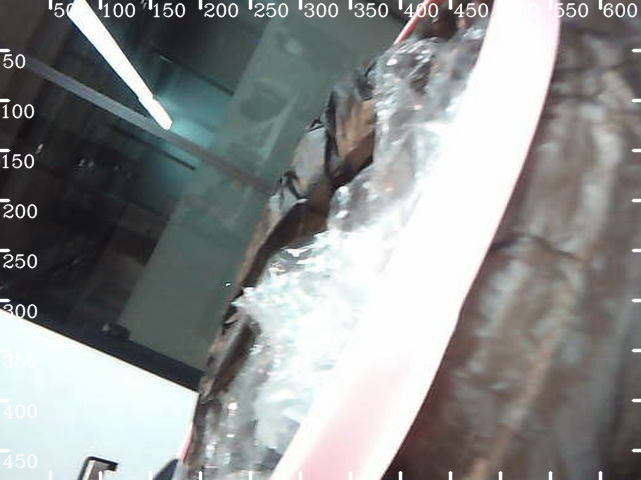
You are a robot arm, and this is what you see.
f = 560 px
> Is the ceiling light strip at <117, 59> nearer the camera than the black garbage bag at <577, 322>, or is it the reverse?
The black garbage bag
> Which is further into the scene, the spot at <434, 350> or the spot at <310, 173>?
The spot at <310, 173>
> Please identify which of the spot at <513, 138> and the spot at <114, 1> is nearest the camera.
The spot at <513, 138>
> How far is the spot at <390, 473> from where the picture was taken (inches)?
4.2 inches
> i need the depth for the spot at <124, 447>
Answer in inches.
40.4 inches
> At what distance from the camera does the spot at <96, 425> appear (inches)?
40.1 inches
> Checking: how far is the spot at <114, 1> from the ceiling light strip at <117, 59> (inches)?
10.9 inches
